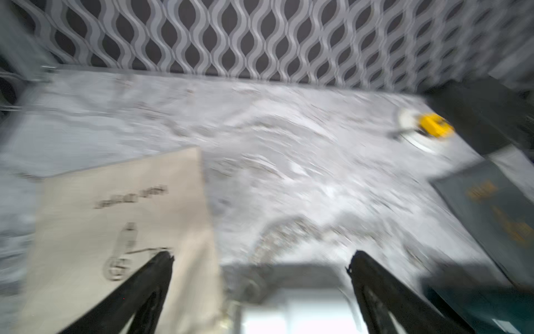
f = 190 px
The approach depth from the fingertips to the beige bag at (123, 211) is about 14.3 cm.
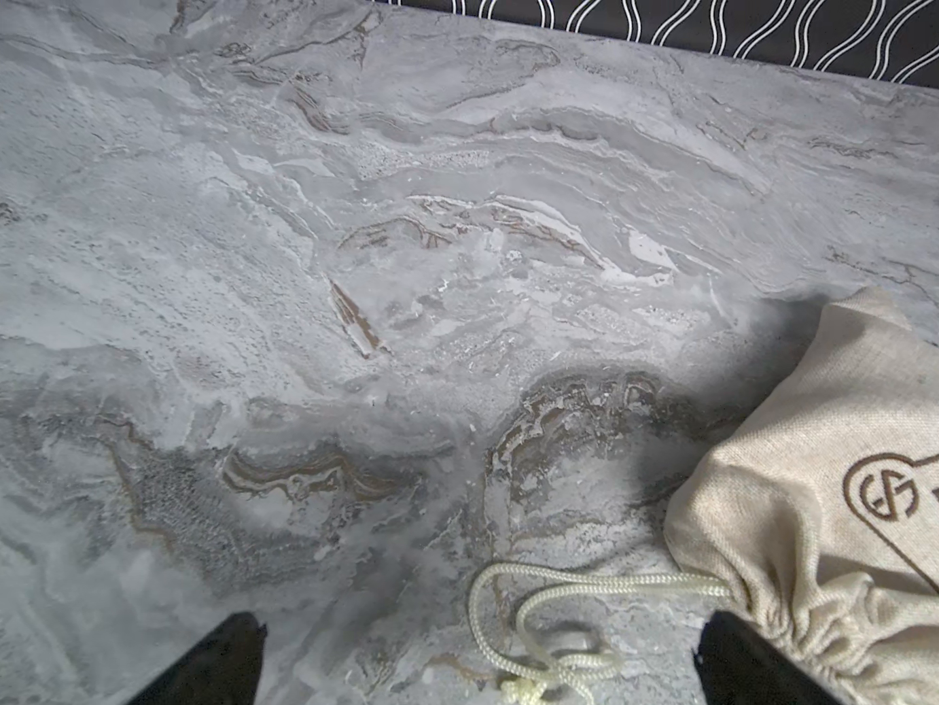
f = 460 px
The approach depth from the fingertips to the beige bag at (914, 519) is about 7.7 cm.
